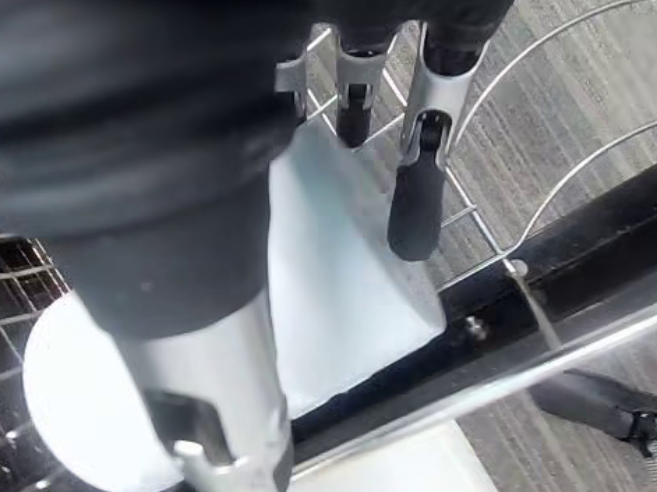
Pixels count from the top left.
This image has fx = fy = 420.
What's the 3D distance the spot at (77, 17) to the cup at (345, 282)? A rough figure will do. 10 centimeters
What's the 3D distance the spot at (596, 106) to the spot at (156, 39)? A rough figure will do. 74 centimeters
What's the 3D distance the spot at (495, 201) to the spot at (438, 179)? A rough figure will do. 61 centimeters
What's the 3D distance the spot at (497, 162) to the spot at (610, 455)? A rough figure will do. 48 centimeters
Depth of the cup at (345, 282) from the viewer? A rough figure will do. 13 centimeters
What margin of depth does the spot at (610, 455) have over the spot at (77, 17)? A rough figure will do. 62 centimeters
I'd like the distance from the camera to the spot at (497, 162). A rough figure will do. 68 centimeters
